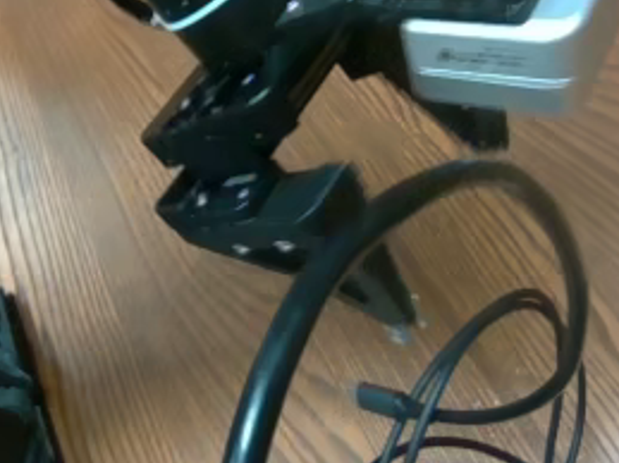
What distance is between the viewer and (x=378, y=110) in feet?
1.958

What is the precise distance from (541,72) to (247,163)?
0.279 ft

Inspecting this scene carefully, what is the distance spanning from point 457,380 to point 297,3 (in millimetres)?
321

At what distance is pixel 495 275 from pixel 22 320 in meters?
0.390

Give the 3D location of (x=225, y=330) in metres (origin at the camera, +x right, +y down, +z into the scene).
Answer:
(-0.062, 0.072, 0.561)

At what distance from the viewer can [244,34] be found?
0.721 feet

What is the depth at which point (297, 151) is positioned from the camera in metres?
0.609

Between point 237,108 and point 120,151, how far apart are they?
497 mm

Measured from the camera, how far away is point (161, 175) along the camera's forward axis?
0.655m

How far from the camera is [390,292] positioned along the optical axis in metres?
0.255

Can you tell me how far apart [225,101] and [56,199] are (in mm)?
516

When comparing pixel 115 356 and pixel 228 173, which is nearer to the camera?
pixel 228 173

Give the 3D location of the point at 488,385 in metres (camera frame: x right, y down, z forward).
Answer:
(0.106, 0.092, 0.474)

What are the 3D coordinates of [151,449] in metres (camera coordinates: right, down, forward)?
(-0.113, 0.155, 0.540)

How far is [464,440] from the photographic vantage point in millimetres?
463

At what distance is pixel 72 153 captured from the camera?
0.711 meters

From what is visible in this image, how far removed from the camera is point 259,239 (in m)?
0.230

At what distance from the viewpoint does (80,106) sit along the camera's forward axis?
0.741 metres

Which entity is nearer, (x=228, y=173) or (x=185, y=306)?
(x=228, y=173)

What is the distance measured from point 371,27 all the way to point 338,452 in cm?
33.9

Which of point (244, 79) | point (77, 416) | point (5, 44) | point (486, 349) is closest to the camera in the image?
point (244, 79)

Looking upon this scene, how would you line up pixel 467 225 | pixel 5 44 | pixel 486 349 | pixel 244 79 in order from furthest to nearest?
pixel 5 44, pixel 467 225, pixel 486 349, pixel 244 79

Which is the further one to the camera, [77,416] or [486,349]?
[77,416]
